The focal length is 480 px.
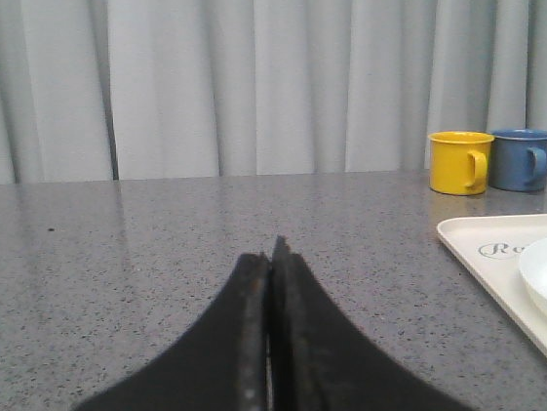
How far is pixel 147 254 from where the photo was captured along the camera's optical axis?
0.450 metres

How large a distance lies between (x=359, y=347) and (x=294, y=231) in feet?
1.351

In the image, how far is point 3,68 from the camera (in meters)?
0.681

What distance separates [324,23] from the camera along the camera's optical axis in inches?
26.32

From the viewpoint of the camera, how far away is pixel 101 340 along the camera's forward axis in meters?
0.319

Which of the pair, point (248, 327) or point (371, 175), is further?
point (371, 175)

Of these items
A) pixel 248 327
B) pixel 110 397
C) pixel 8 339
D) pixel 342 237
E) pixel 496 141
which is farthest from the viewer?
pixel 496 141

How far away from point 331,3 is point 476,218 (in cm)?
37.1

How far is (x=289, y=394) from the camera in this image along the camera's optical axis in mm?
80

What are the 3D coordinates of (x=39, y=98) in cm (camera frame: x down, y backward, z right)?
(-15.3, -67.8, -33.3)

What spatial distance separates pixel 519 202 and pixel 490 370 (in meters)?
0.338

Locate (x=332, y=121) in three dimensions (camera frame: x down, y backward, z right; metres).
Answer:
(-0.126, -0.711, 0.088)

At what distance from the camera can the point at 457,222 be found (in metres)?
0.465

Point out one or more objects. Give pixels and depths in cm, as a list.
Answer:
- tray (491, 273): 38.0 cm

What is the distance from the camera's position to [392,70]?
681mm

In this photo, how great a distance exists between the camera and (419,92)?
702mm

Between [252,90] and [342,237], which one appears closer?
[342,237]

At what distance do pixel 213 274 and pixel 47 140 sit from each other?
435 millimetres
